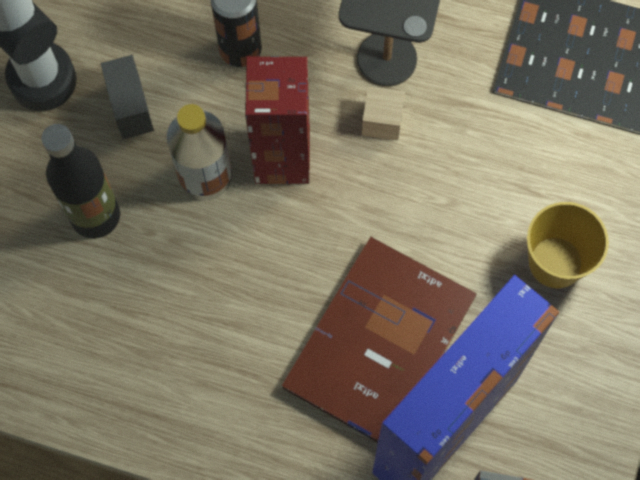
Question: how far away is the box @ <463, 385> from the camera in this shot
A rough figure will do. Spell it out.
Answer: one hundred eighteen centimetres

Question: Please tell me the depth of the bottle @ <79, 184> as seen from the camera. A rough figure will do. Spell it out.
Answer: one hundred thirty-nine centimetres

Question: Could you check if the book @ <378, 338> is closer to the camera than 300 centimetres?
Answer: yes

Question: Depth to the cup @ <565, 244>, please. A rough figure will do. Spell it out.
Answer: one hundred fifty-two centimetres

